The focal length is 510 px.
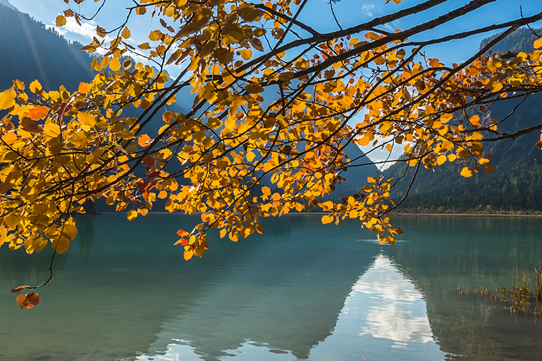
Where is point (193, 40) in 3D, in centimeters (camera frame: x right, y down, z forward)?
(-34, -58, 214)

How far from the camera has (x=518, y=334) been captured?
16206 mm

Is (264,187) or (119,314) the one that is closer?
(264,187)

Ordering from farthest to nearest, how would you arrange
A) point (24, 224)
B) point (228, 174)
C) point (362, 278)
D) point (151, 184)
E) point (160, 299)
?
1. point (362, 278)
2. point (160, 299)
3. point (228, 174)
4. point (151, 184)
5. point (24, 224)

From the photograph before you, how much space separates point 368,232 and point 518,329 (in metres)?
48.4

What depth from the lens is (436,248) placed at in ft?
149

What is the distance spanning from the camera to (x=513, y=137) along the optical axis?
4.36 meters

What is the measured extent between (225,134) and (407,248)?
43.8m

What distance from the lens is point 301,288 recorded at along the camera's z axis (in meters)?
23.4

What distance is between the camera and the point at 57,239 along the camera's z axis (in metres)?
2.21

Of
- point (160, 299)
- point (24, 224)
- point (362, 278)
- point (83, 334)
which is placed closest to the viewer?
point (24, 224)

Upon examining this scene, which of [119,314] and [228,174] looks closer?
[228,174]

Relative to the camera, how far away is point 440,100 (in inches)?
166

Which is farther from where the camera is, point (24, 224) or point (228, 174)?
point (228, 174)

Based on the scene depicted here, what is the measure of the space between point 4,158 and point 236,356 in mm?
10718

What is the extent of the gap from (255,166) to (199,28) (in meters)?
2.10

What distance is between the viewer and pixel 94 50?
326 cm

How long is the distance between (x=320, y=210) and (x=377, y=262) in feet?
100

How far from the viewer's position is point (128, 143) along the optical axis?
235 cm

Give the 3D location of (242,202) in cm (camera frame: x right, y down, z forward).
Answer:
(-25, 18, 401)

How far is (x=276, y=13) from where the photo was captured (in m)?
2.15

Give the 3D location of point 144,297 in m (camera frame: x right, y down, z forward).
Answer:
(-5.05, 4.62, 19.33)

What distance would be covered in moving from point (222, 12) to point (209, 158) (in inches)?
26.5
